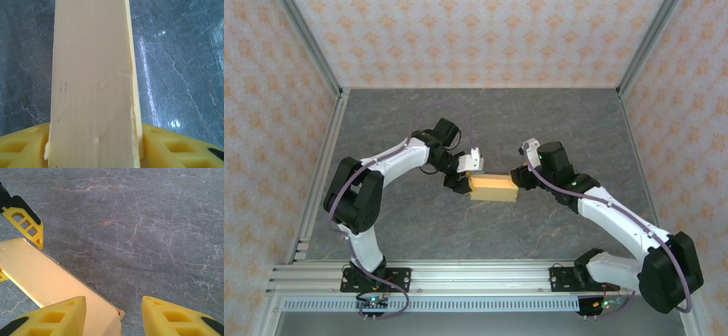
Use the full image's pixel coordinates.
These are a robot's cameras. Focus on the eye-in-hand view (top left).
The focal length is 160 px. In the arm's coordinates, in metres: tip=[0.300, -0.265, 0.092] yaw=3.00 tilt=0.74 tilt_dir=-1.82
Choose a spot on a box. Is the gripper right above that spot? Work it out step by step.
Box: pixel (93, 75)
Spot straight below the gripper: (94, 130)
Offset right in the image: about -0.004 m
Offset up in the image: about 0.026 m
Image right, in the arm's axes = (cos(yaw), sin(yaw)) = (cos(3.00), sin(3.00)) = (-0.990, 0.141)
Image up, in the arm's axes = (-sin(yaw), cos(yaw)) = (-0.141, -0.990)
Move = offset right * image right + offset up * image up = -0.004 * (-0.990, 0.141) + 0.026 * (-0.141, -0.990) = (0.000, -0.026) m
New position = tip + move = (0.300, -0.265) + (0.000, -0.026) = (0.300, -0.291) m
Distance to move = sqrt(0.000^2 + (-0.026)^2) = 0.026 m
Lined up (within 0.02 m)? 0.026 >= 0.02, so no
